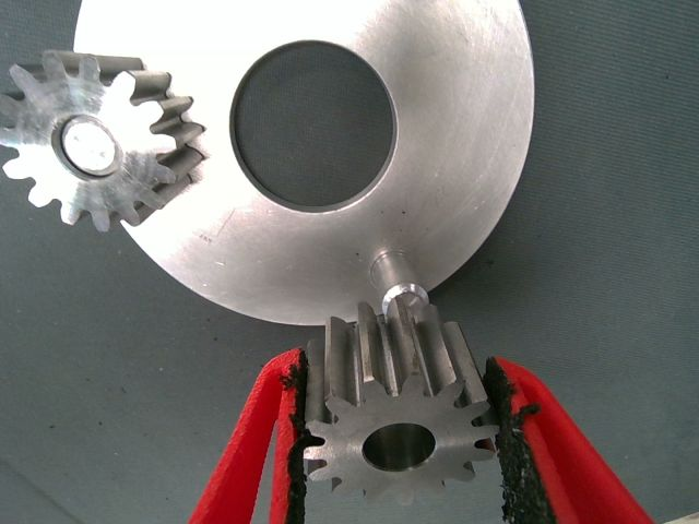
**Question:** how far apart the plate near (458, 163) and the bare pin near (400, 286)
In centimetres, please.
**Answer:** They're about 4.7 cm apart.

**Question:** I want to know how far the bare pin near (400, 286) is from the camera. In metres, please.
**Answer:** Roughly 0.118 m from the viewpoint.

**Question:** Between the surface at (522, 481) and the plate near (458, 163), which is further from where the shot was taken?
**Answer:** The plate near (458, 163), it's more distant.

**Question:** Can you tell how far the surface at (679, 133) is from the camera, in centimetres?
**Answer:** The depth is 14.4 cm.

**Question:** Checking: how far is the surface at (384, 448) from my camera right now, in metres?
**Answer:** That's 0.090 m.

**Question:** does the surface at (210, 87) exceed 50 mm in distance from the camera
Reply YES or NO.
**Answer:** YES

